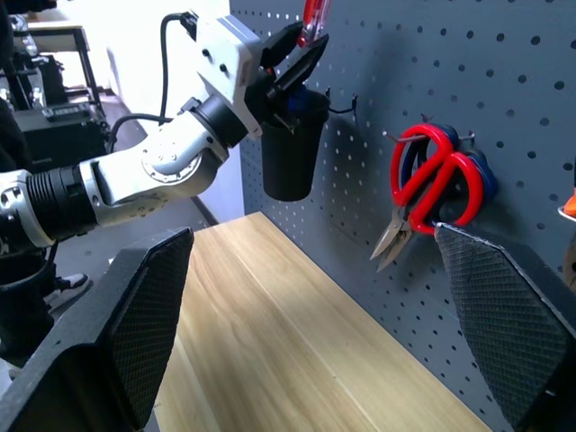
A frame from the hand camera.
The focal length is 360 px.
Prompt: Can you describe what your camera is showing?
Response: A white and black robot arm reaches toward a black container on a grey pegboard where red-handled scissors also hang, with a wooden surface below and dark gripper fingers in the foreground.

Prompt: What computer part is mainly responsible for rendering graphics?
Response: The GPU

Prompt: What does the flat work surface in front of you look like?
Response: It is a light wooden surface with visible grain.

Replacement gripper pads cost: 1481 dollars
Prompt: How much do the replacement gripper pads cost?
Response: 1481 dollars

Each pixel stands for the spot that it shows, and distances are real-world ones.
Prompt: How far is the spot at <370, 166> from the spot at <147, 364>?
Response: approximately 14.8 inches

Prompt: How far apart, point to point, are the black cup at <290, 149> and the spot at <216, 319>?
Response: approximately 10.2 inches

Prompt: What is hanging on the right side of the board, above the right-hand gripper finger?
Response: Scissors with red handles

